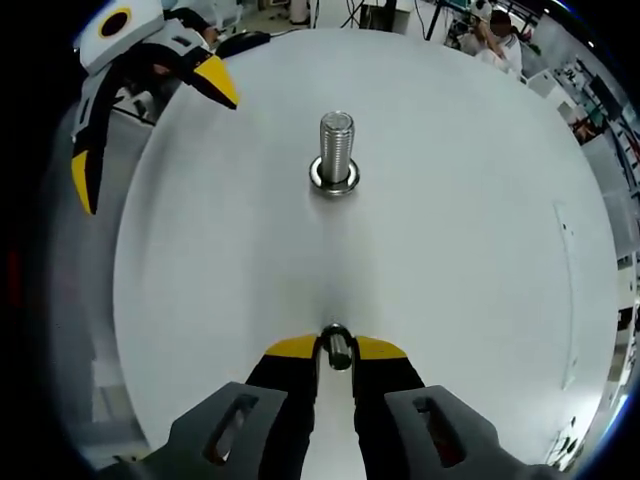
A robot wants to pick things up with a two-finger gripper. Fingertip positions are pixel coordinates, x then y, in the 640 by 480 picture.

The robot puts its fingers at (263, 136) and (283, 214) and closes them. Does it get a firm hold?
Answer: No

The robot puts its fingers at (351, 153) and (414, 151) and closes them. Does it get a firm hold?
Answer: No

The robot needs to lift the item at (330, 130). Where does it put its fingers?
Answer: [[299, 162], [369, 151]]

